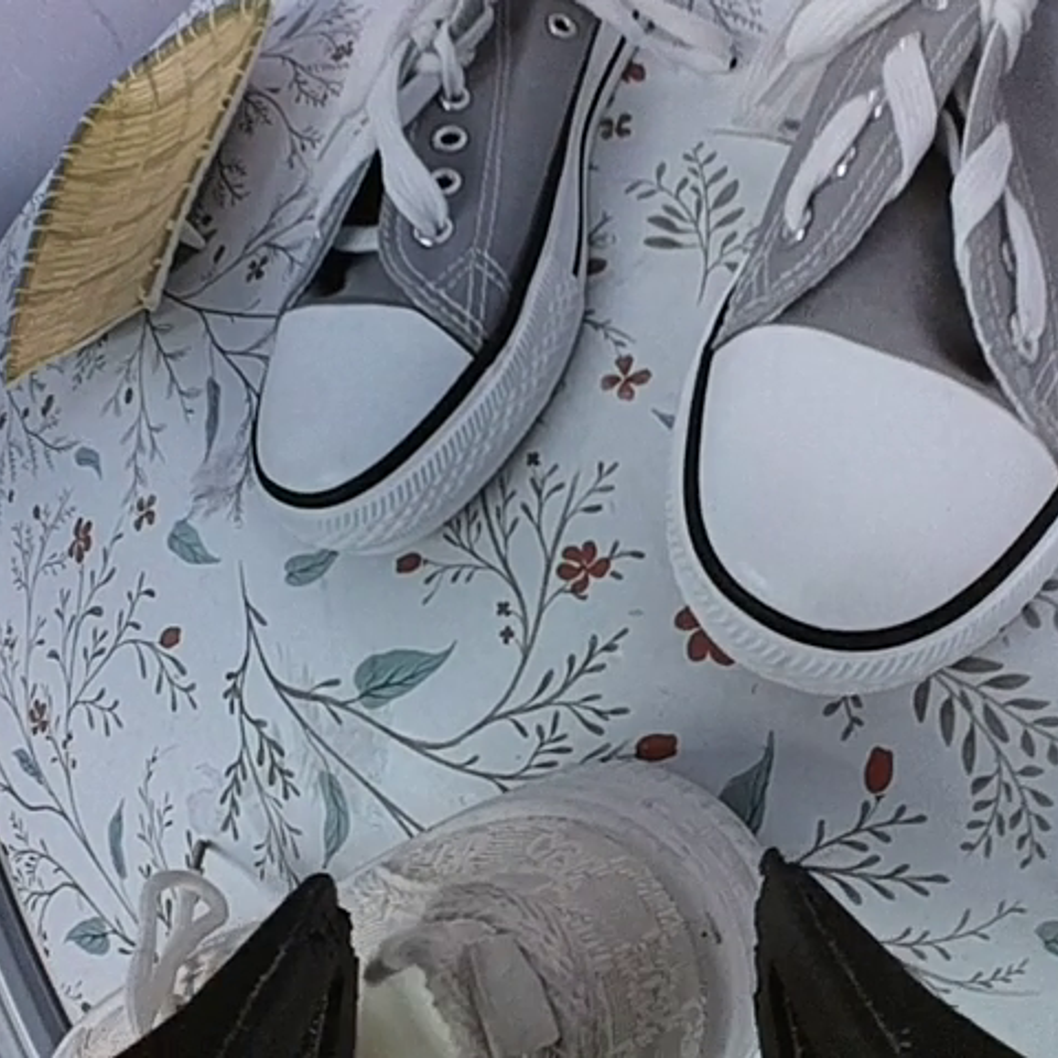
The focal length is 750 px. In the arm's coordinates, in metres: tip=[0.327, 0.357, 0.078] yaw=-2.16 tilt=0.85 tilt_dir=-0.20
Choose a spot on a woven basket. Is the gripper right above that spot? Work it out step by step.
Woven basket: at (131, 170)
Going straight down, the gripper lands at: (582, 896)
Offset right in the image: about -0.262 m
Offset up in the image: about 0.316 m
Image right, in the arm's axes = (cos(yaw), sin(yaw)) = (cos(-2.16), sin(-2.16)) = (-0.556, -0.831)
Image up, in the arm's axes = (-sin(yaw), cos(yaw)) = (0.831, -0.556)
Move = offset right * image right + offset up * image up = -0.262 * (-0.556, -0.831) + 0.316 * (0.831, -0.556) = (0.408, 0.042) m
New position = tip + move = (0.327, 0.357) + (0.408, 0.042) = (0.735, 0.399) m
Distance to move = sqrt(0.408^2 + 0.042^2) = 0.410 m
Lined up (within 0.02 m)? 0.410 >= 0.02, so no
